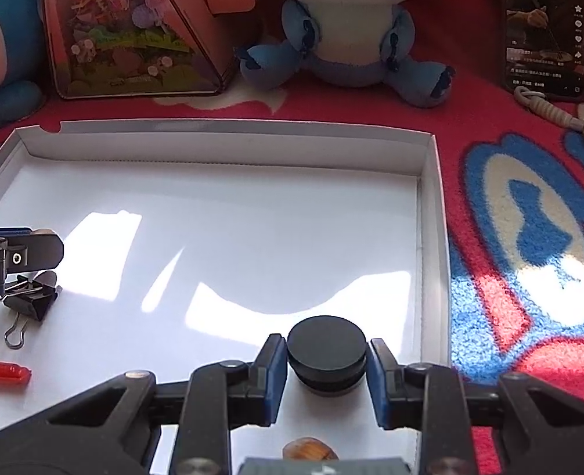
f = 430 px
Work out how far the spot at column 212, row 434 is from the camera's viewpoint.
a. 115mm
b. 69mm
b. 69mm
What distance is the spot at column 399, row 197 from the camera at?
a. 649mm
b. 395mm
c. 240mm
c. 240mm
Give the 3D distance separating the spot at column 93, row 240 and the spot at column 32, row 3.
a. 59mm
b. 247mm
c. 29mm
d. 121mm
b. 247mm
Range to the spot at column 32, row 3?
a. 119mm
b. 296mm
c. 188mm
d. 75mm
b. 296mm
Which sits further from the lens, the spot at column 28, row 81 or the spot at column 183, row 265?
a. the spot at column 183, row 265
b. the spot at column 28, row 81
b. the spot at column 28, row 81
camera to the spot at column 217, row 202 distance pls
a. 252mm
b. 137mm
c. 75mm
a. 252mm
